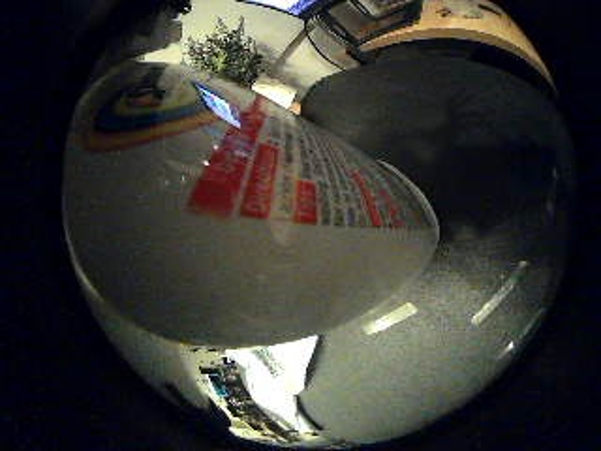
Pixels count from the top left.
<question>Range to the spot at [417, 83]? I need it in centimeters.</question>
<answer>~11.4 cm.</answer>
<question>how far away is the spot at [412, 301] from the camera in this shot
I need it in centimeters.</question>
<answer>~6.9 cm.</answer>
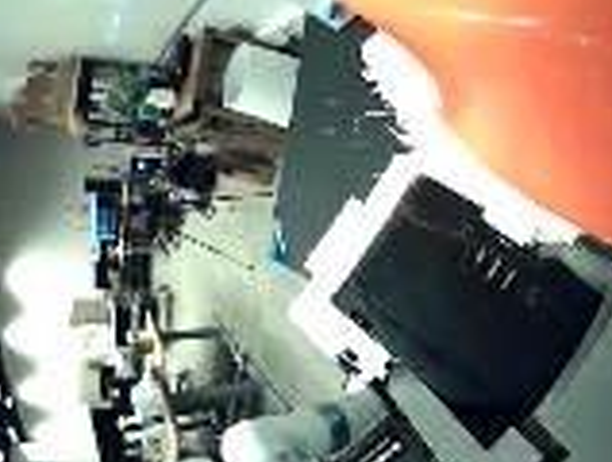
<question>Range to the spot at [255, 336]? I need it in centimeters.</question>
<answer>~223.4 cm.</answer>
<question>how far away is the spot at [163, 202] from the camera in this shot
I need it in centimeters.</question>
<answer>~429.9 cm.</answer>
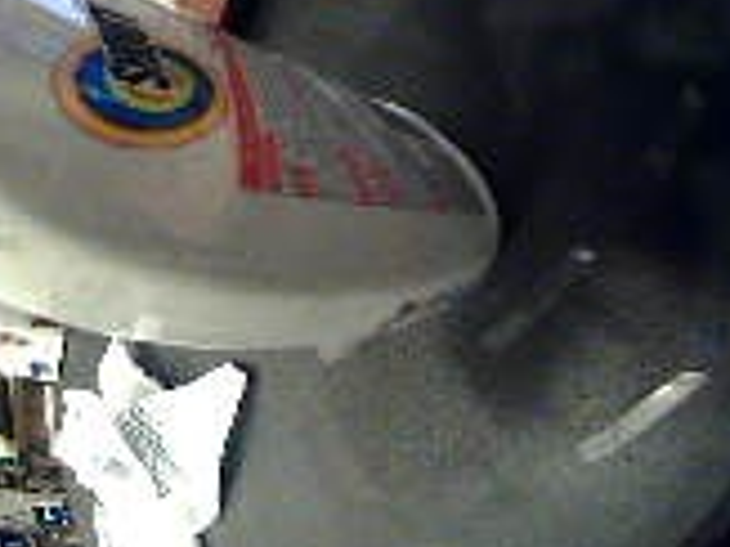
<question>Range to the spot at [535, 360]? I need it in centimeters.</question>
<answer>~13.2 cm.</answer>
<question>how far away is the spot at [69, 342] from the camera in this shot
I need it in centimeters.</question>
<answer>~52.1 cm.</answer>
